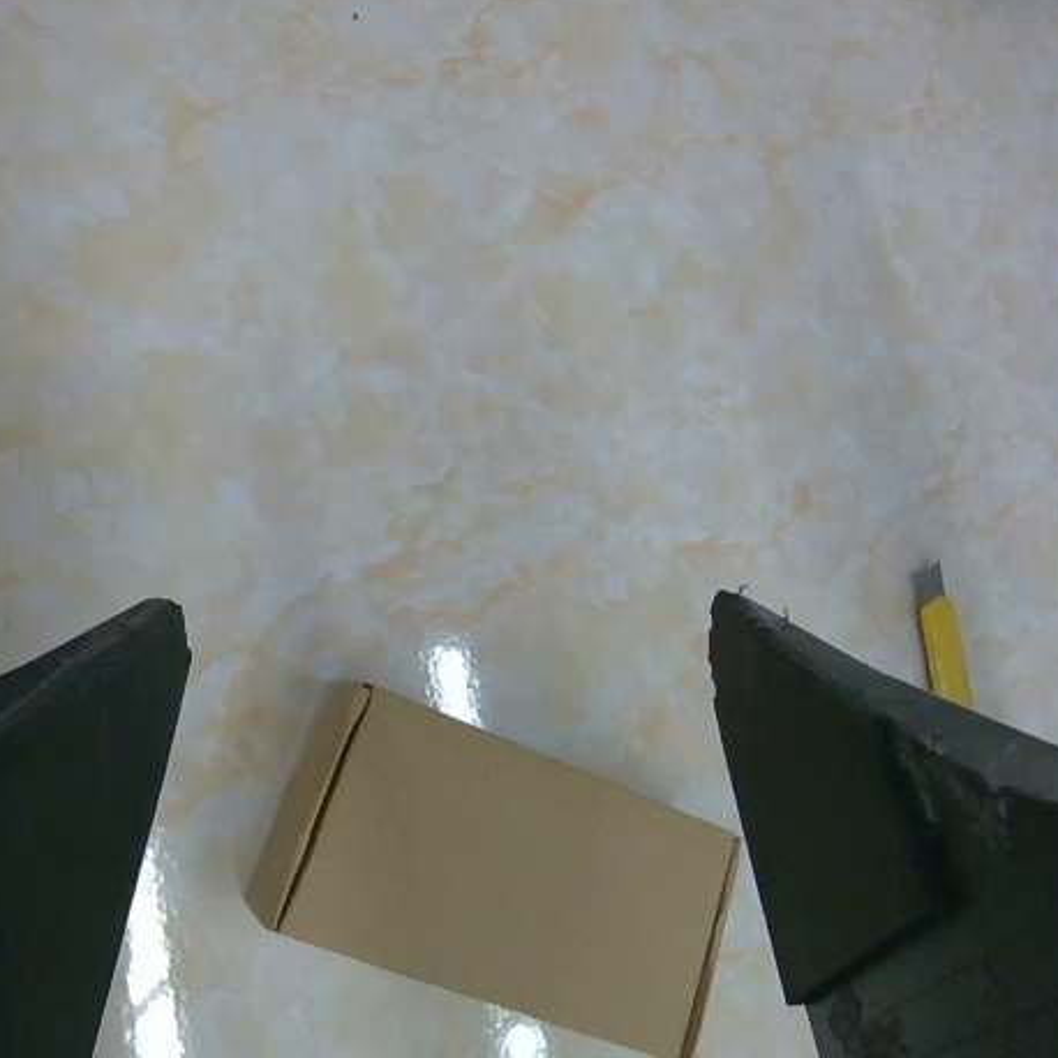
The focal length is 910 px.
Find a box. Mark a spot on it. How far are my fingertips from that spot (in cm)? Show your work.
Where the fingertips would meet: pixel (442, 621), depth ≈ 14.9 cm
Box: pixel (437, 851), depth ≈ 33.0 cm
Ahead = object depth - fingertip depth = 33.0 - 14.9 = 18.1 cm
Right of the fingertips ≈ -0.1 cm
Down from the fingertips ≈ 10.8 cm
Total distance = √(ahead² + right² + down²) = √(18.1² + (-0.1)² + 10.8²) = 21.1 cm
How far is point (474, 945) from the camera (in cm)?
32.9
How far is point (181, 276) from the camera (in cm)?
39.6
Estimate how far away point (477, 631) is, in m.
0.411
